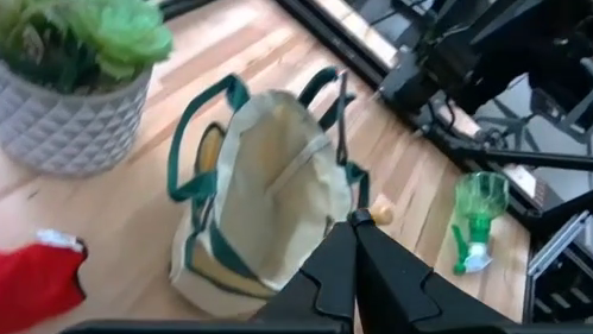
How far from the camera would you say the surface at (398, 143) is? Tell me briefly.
69.1 centimeters from the camera.
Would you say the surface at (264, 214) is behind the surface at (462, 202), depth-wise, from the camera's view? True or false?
false
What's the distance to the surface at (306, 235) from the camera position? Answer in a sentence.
Its depth is about 41.1 centimeters.
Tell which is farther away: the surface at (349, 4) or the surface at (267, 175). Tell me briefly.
The surface at (349, 4).
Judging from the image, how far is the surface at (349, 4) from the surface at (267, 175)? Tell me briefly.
Somewhere around 218.5 centimeters.
